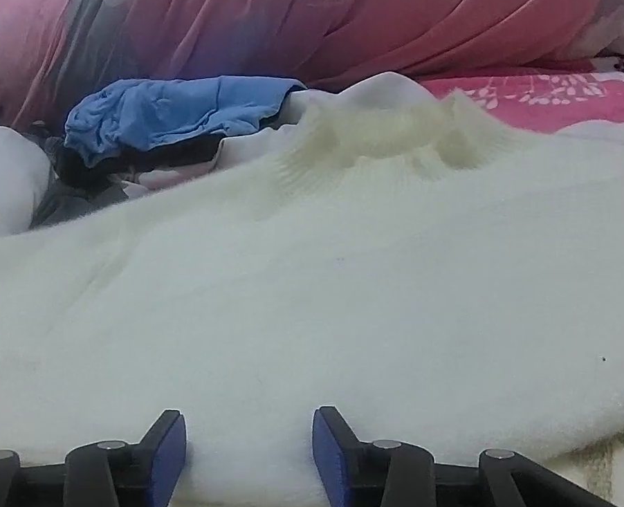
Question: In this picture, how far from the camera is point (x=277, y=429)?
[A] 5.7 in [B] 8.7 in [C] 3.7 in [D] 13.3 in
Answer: A

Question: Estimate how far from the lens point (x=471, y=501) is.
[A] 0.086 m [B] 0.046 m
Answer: A

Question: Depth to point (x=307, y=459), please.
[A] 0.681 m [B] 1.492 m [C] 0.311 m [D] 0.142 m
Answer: D

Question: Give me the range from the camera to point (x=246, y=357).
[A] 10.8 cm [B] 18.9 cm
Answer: B

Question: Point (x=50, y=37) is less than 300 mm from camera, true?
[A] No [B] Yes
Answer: A

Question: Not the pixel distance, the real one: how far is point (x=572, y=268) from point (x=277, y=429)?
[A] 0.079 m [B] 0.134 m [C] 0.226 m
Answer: B

